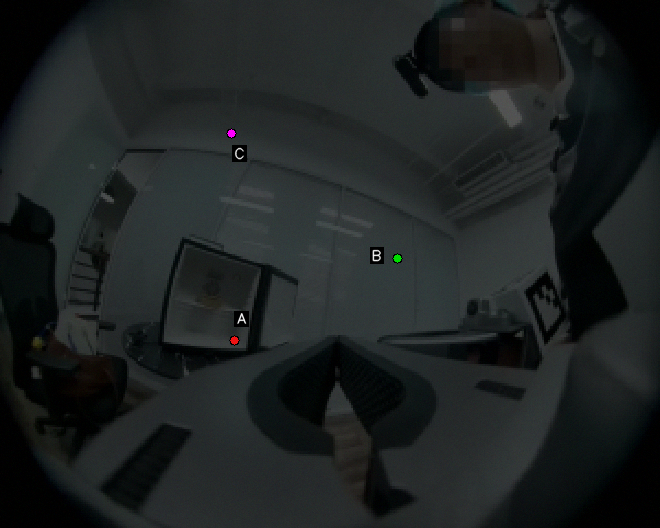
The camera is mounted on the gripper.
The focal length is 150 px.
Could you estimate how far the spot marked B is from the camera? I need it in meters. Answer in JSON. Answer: {"estimate_m": 1.79}
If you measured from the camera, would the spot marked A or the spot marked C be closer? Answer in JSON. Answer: {"estimate": "spot marked A"}
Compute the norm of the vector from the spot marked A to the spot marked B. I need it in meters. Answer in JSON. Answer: {"estimate_m": 1.76}
